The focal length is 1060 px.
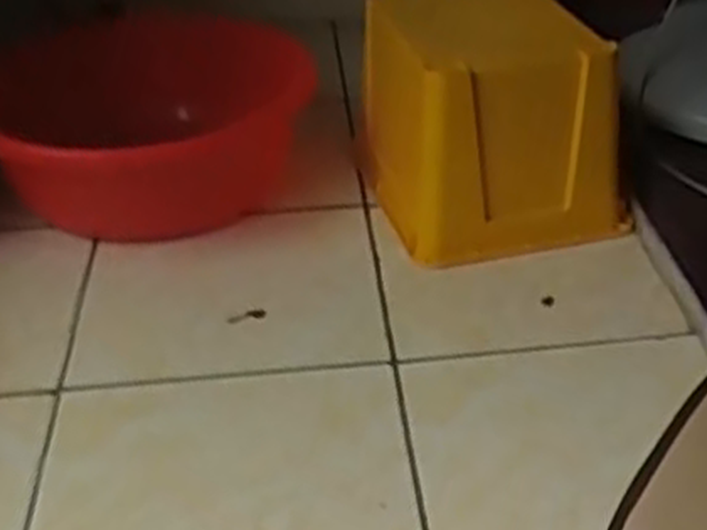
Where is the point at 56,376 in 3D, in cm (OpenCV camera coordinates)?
(-26.6, 10.0, 97.7)

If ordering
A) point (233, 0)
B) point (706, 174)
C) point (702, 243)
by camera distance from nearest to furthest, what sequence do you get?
point (702, 243), point (706, 174), point (233, 0)

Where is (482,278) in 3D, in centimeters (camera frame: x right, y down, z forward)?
(13.0, 1.4, 106.1)

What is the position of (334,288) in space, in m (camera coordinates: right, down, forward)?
(-0.019, 0.024, 1.064)

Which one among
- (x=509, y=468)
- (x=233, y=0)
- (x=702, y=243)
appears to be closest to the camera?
(x=509, y=468)

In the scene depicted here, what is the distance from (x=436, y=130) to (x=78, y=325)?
1.291ft

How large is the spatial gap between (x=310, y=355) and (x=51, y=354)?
0.24m

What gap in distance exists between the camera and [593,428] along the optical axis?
89.7 cm

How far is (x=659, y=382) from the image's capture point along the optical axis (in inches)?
37.34

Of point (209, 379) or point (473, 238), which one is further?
point (473, 238)

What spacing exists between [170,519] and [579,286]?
0.47m

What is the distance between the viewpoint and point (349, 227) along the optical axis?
1188mm

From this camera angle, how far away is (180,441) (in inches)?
35.14

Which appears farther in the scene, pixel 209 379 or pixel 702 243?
pixel 702 243

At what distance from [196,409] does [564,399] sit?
0.32 m

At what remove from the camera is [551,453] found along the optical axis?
86.7cm

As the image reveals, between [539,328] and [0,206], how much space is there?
0.61m

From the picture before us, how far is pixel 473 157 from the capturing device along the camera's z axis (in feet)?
3.47

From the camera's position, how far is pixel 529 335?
1.00 m

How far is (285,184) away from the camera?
3.961ft

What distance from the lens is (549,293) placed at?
104.9 cm

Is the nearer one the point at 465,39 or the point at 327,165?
the point at 465,39

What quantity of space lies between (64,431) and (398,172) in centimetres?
44.5
